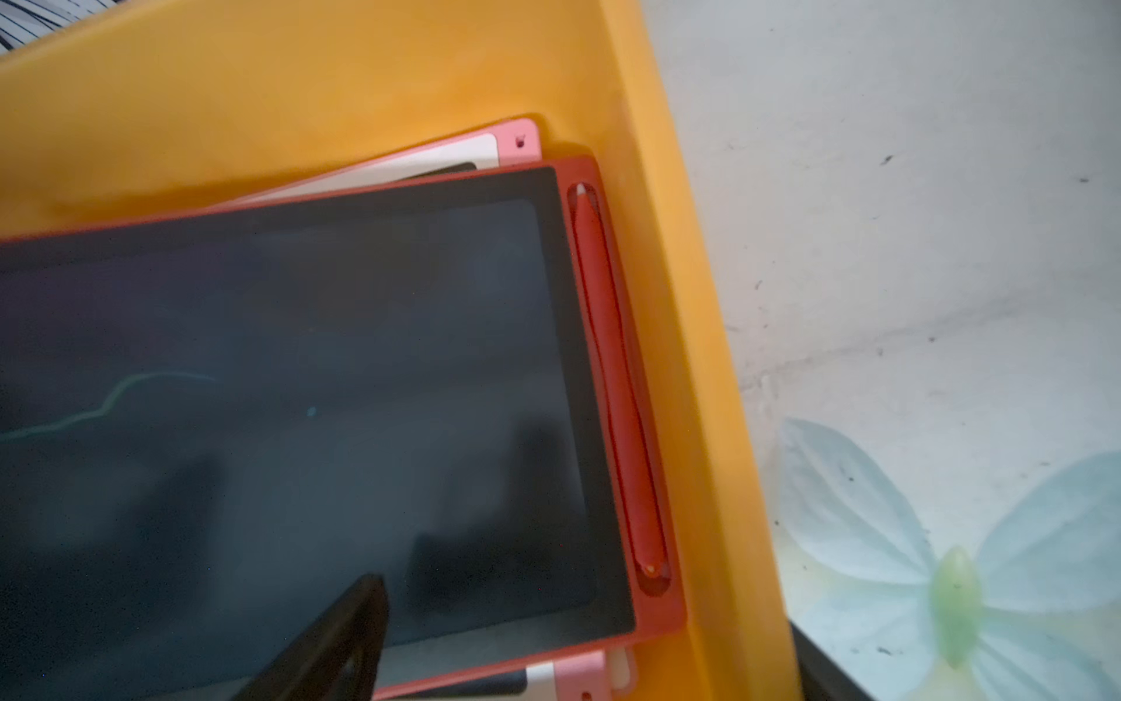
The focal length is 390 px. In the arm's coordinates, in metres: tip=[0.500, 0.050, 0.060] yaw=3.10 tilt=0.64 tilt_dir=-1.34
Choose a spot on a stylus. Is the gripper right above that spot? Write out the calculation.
Stylus: pixel (636, 485)
Spot straight below the gripper: (564, 568)
Gap right in the picture ≈ 0.020 m
Gap up in the picture ≈ 0.022 m
Picture right, in the arm's axes = (cos(yaw), sin(yaw)) = (cos(3.10), sin(3.10)) = (-0.999, 0.042)
Picture up, in the arm's axes = (-sin(yaw), cos(yaw)) = (-0.042, -0.999)
Move = gap right × picture right + gap up × picture up = 0.020 × (-0.999, 0.042) + 0.022 × (-0.042, -0.999) = (-0.021, -0.021) m
Goal = tip + move = (0.500, 0.050) + (-0.021, -0.021) = (0.479, 0.029) m
Distance to move = √((-0.021)² + (-0.021)²) = 0.030 m
Lined up (within 0.02 m)? 0.030 ≥ 0.02, so no
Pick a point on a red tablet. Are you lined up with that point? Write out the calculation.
Red tablet: pixel (313, 390)
Spot straight below the gripper: (564, 568)
Gap right in the picture ≈ -0.076 m
Gap up in the picture ≈ 0.047 m
Picture right, in the arm's axes = (cos(yaw), sin(yaw)) = (cos(3.10), sin(3.10)) = (-0.999, 0.042)
Picture up, in the arm's axes = (-sin(yaw), cos(yaw)) = (-0.042, -0.999)
Move = gap right × picture right + gap up × picture up = -0.076 × (-0.999, 0.042) + 0.047 × (-0.042, -0.999) = (0.074, -0.050) m
Goal = tip + move = (0.500, 0.050) + (0.074, -0.050) = (0.574, 0.000) m
Distance to move = √(0.074² + (-0.050)²) = 0.089 m
Lined up (within 0.02 m)? 0.089 ≥ 0.02, so no
